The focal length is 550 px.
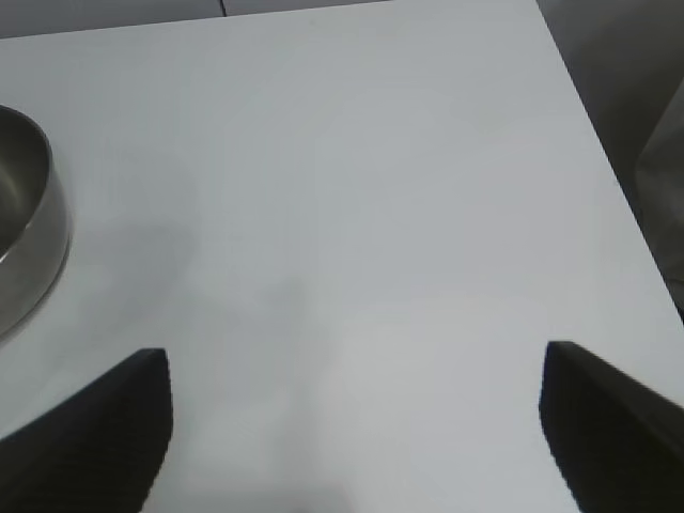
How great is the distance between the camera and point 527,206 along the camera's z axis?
1.368 ft

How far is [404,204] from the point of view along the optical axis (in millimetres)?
422

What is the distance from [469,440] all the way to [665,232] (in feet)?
0.995

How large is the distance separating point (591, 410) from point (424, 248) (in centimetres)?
29.6

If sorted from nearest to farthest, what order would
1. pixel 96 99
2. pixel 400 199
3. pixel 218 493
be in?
pixel 218 493 < pixel 400 199 < pixel 96 99

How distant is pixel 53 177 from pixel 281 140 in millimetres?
179

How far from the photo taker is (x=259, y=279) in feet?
1.255

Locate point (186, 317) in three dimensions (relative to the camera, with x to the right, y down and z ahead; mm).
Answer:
(-105, 49, 365)

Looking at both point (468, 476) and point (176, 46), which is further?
point (176, 46)

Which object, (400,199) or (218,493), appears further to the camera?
(400,199)

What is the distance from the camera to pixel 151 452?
4.35 inches

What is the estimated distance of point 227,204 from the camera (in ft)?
1.401

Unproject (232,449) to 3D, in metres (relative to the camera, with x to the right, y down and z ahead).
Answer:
(-0.064, 0.115, 0.310)

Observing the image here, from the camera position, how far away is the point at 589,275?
0.377m

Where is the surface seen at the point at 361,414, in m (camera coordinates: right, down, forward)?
(0.009, 0.099, 0.321)

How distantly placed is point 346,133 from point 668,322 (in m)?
0.280

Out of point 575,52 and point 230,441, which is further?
point 575,52

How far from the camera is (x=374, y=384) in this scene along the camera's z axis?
1.090ft

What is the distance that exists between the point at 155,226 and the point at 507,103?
0.320 m

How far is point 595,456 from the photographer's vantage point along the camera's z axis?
0.326ft

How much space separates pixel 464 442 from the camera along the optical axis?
0.309 m

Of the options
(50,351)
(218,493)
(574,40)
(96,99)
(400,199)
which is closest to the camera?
(218,493)

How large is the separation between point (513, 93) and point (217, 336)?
1.121 ft
